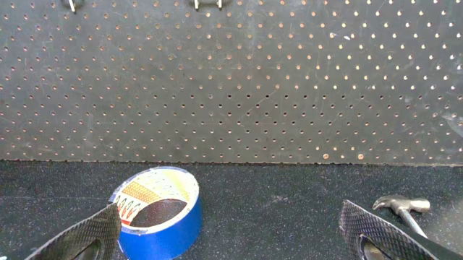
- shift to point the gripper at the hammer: 19.7cm to the right / 12.9cm down
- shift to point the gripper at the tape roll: 6.5cm to the left / 11.6cm down
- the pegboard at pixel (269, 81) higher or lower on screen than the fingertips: higher
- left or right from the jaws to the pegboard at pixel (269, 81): right
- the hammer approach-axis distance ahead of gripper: 13.0cm
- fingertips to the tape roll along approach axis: 6.7cm
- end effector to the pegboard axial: 23.6cm
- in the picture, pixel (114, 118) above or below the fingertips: above
